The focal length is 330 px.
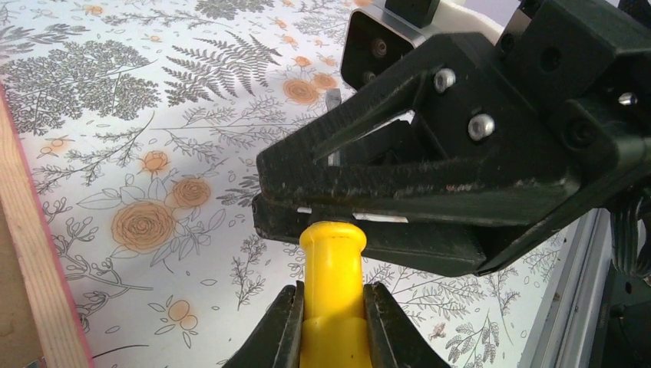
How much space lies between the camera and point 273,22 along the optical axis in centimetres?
43.2

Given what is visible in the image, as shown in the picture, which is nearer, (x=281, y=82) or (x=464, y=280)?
(x=464, y=280)

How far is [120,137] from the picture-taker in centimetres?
26.1

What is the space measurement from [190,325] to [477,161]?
0.633ft

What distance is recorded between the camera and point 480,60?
0.333ft

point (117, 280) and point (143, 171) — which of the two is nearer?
point (117, 280)

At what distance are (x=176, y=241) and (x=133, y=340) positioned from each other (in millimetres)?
65

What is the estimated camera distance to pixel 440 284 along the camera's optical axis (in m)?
0.279

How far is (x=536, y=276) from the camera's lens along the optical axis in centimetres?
32.0

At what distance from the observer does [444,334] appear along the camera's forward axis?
9.98 inches

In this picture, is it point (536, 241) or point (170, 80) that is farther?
point (170, 80)

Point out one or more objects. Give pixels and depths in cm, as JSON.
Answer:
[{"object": "yellow handle", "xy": [332, 253], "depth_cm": 8.9}]

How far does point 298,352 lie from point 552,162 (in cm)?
7.7

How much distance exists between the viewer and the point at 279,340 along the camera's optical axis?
0.210 feet

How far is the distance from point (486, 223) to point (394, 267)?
188 millimetres

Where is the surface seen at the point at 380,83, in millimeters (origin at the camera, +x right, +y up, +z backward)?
(17, 32, -105)

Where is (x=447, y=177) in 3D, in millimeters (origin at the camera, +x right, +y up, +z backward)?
(31, 1, -86)

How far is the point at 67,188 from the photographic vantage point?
0.225 m
